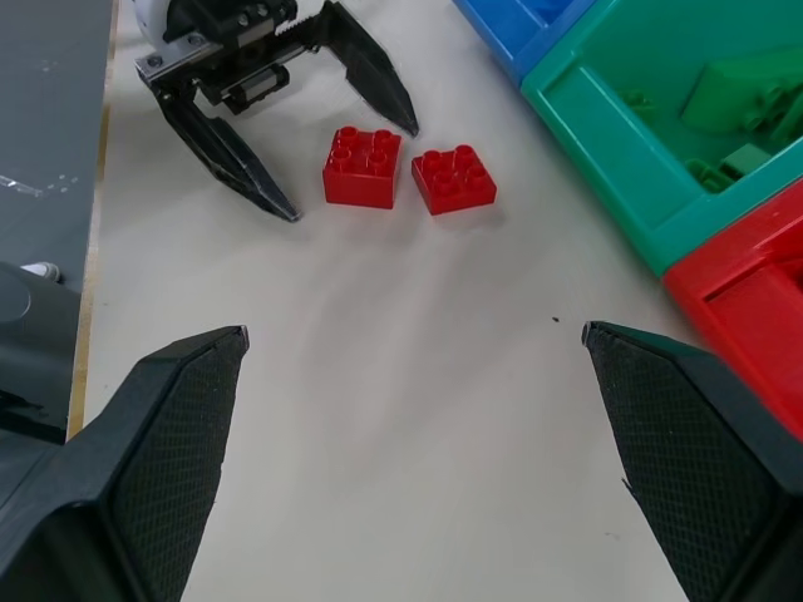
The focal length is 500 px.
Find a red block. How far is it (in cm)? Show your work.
Location: (453, 181)
Edges: (418, 186), (487, 172)
Size in the image = √((487 − 418)² + (186 − 172)²) = 70 px
True size ≈ 3.3 cm
Depth = focal length × true size / size in the image = 500 × 3.3 / 70 = 23.6 cm
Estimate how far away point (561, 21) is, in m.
0.225
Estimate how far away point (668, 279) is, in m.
0.175
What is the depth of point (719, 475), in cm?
6.3
